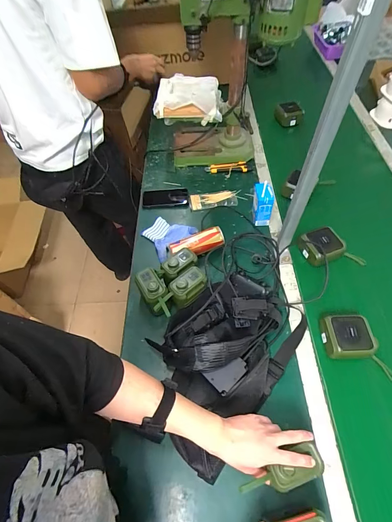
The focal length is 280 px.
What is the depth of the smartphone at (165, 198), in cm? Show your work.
Opposite edges: (142, 200), (189, 197)
True size parallel to the image plane: about 15.2 cm
Size in pixels = sqrt((189 - 142)^2 + (200 - 197)^2) = 47 px
Distance from the camera = focal length * true size / size in pixels = 280 * 15.2 / 47 = 90.6 cm
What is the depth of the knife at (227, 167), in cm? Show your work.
Opposite edges: (205, 168), (250, 167)
True size parallel to the image plane: about 15.5 cm
Size in pixels = sqrt((250 - 205)^2 + (168 - 167)^2) = 45 px
Distance from the camera = focal length * true size / size in pixels = 280 * 15.5 / 45 = 96.4 cm
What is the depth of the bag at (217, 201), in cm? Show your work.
Opposite edges: (189, 202), (237, 196)
True size parallel to the image plane: about 15.6 cm
Size in pixels = sqrt((237 - 189)^2 + (202 - 196)^2) = 48 px
Distance from the camera = focal length * true size / size in pixels = 280 * 15.6 / 48 = 91.0 cm
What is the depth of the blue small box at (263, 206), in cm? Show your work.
Opposite edges: (265, 181), (262, 226)
True size parallel to the image plane: about 12.9 cm
Size in pixels = sqrt((265 - 262)^2 + (226 - 181)^2) = 45 px
Distance from the camera = focal length * true size / size in pixels = 280 * 12.9 / 45 = 80.3 cm
